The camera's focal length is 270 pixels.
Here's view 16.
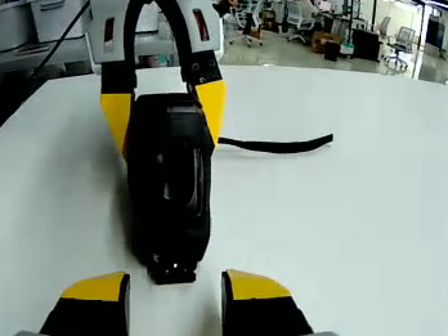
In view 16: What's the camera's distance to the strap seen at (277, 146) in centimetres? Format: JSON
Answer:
{"estimate_cm": 26.4}
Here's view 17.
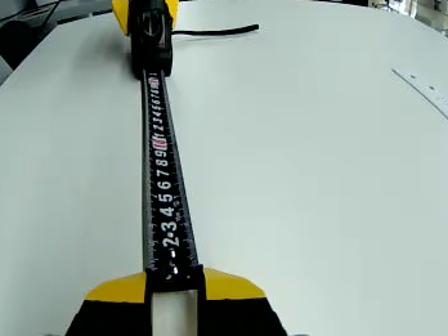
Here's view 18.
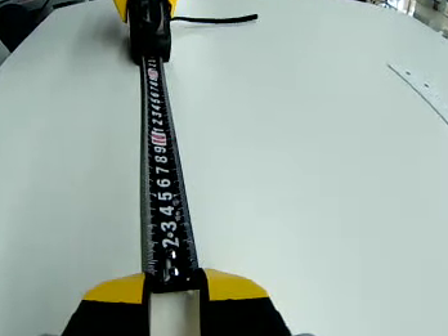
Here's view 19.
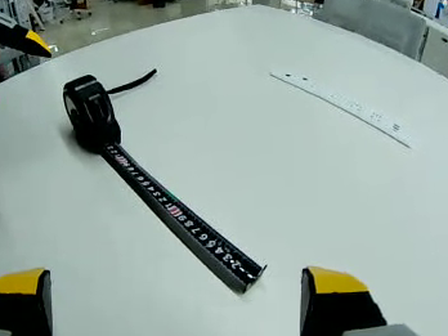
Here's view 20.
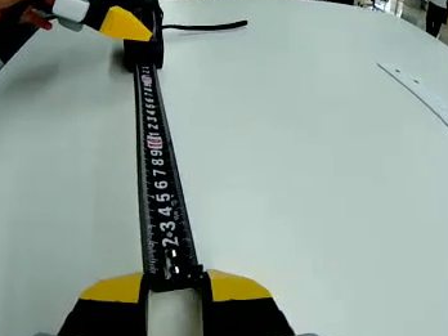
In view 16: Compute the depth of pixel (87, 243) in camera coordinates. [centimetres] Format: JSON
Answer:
{"estimate_cm": 16.2}
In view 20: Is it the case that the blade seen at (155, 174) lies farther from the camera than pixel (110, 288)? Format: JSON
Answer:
{"estimate": true}
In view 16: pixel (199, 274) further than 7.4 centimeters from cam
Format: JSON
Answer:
{"estimate": true}
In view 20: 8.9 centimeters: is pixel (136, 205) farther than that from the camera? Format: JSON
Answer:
{"estimate": true}
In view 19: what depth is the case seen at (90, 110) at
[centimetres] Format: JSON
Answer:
{"estimate_cm": 28.6}
